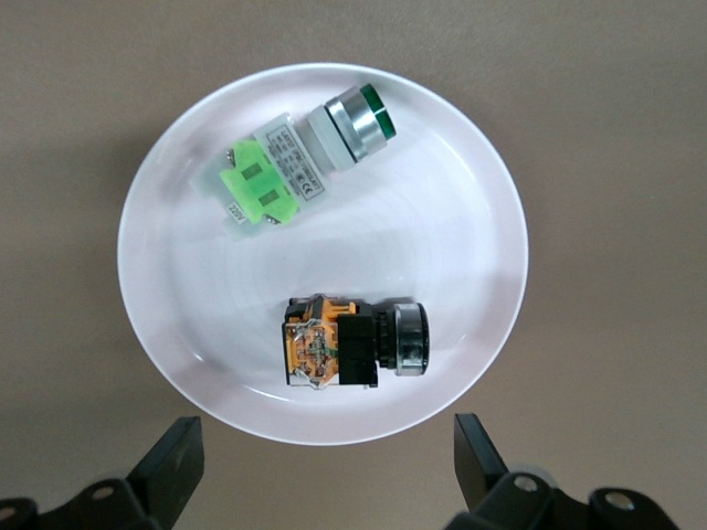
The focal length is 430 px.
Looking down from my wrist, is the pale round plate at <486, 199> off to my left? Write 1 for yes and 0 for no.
0
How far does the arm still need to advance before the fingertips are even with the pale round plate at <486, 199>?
About 1.7 inches.
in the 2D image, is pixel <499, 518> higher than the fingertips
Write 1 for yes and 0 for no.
0.
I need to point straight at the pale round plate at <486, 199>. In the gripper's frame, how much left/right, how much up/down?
2.8 inches to the right; 3.4 inches up.
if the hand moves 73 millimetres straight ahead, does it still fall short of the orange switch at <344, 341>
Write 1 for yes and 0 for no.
0
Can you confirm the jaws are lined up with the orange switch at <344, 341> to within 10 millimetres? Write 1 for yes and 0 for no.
0
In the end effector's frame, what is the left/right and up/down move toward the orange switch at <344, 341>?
0.2 inches to the right; 0.9 inches up.
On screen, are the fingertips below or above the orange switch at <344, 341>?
Below.
